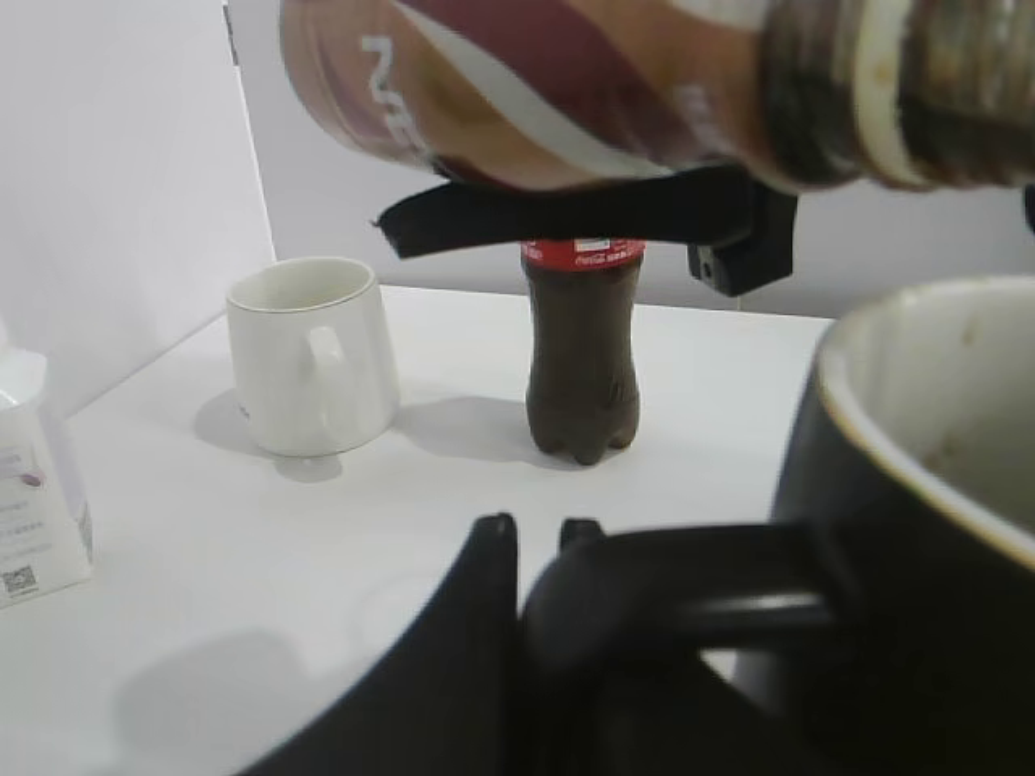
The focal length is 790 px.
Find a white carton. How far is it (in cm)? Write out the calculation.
Location: (33, 503)
Endpoints: (46, 366), (46, 594)
Size in pixels = 594 - 366 = 228 px
Physical size: about 10.1 cm
Distance = focal length * physical size / size in pixels = 790 * 10.1 / 228 = 35.0 cm
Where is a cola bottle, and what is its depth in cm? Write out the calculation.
Location: (581, 346)
Endpoints: (532, 352), (631, 352)
Size in pixels = 631 - 532 = 99 px
Physical size: about 5.2 cm
Distance = focal length * physical size / size in pixels = 790 * 5.2 / 99 = 41.5 cm
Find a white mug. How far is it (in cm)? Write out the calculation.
Location: (311, 358)
Endpoints: (234, 370), (390, 344)
Size in pixels = sqrt((390 - 234)^2 + (370 - 344)^2) = 158 px
Physical size: about 8.7 cm
Distance = focal length * physical size / size in pixels = 790 * 8.7 / 158 = 43.5 cm
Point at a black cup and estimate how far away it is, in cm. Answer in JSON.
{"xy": [922, 535], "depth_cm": 6.5}
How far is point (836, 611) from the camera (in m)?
0.070
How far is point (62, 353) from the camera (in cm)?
49.5
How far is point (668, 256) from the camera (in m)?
0.621
